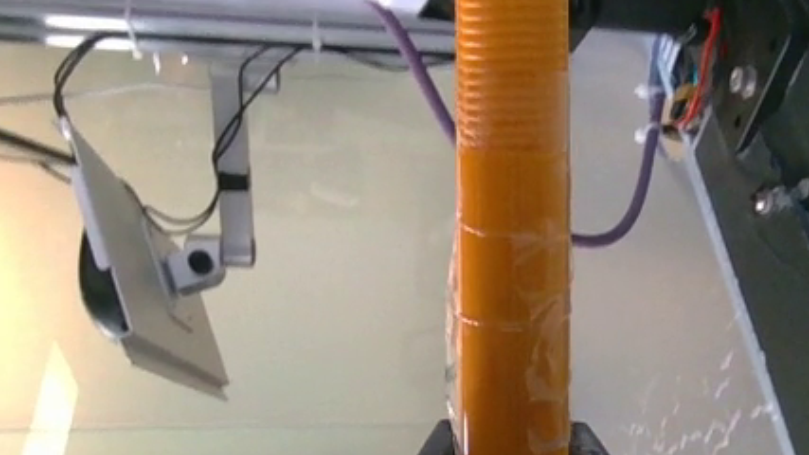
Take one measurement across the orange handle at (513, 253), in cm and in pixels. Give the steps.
True span ≈ 1.4 cm
Edge pixels: (455, 253), (569, 253)
Span in the image = 569 − 455 = 114 px
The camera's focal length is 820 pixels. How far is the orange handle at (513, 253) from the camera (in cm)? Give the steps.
Distance from the camera = focal length × true span / span in the image = 820 × 1.4 / 114 = 10.1 cm
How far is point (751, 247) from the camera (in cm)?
36.8
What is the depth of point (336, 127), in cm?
124.3
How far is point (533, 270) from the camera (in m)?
0.100
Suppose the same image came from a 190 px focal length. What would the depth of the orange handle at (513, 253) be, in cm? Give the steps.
Distance from the camera = focal length × true span / span in the image = 190 × 1.4 / 114 = 2.3 cm
